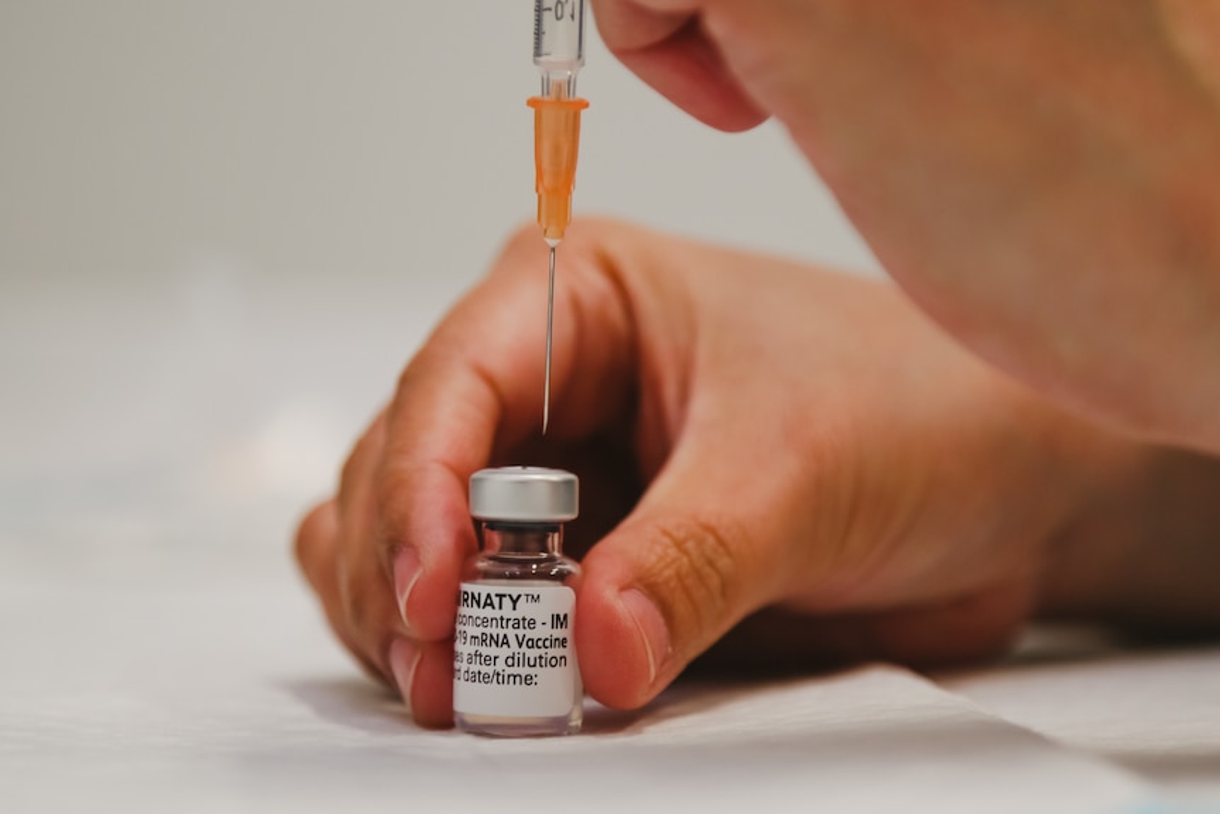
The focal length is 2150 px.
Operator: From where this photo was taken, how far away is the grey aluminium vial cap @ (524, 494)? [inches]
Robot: About 10.4 in
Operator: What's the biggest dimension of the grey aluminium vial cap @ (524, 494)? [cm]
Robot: About 1.3 cm
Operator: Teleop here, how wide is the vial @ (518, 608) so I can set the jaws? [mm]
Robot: About 14 mm
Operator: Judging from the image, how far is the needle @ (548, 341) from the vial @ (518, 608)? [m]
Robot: About 0.043 m
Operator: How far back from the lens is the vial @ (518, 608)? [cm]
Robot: About 26.3 cm
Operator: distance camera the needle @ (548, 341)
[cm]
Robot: About 29.0 cm
